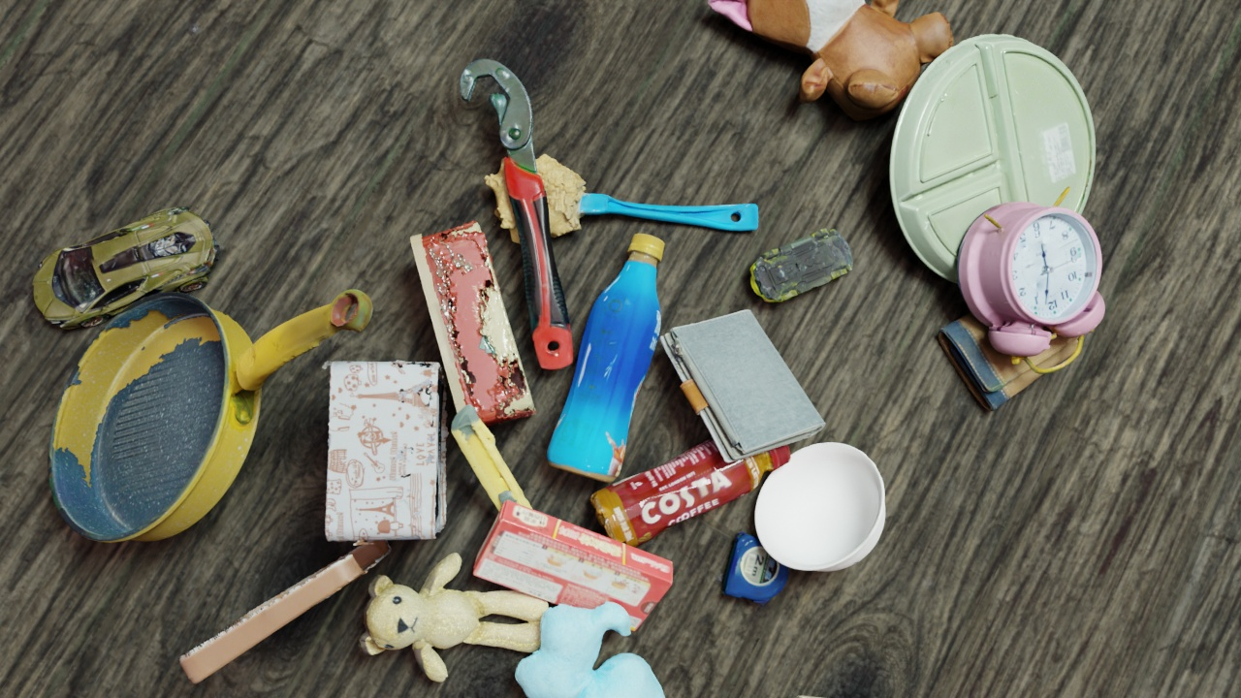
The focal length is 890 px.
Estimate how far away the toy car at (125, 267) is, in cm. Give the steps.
Edge pixels: (34, 300), (214, 238)
Real size: about 16.2 cm
Size in pixels = sqrt((214 - 34)^2 + (300 - 238)^2) = 190 px
Distance = focal length * real size / size in pixels = 890 * 16.2 / 190 = 75.9 cm
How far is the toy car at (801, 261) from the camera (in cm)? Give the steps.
Edge pixels: (750, 287), (849, 246)
Real size: about 9.9 cm
Size in pixels = sqrt((849 - 750)^2 + (287 - 246)^2) = 107 px
Distance = focal length * real size / size in pixels = 890 * 9.9 / 107 = 82.3 cm
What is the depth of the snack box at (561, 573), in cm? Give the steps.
Edge pixels: (486, 536), (661, 599)
Real size: about 15.5 cm
Size in pixels = sqrt((661 - 486)^2 + (599 - 536)^2) = 186 px
Distance = focal length * real size / size in pixels = 890 * 15.5 / 186 = 74.2 cm
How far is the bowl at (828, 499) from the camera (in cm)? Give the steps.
Edge pixels: (754, 509), (885, 508)
Real size: about 11.5 cm
Size in pixels = sqrt((885 - 754)^2 + (509 - 508)^2) = 131 px
Distance = focal length * real size / size in pixels = 890 * 11.5 / 131 = 78.1 cm
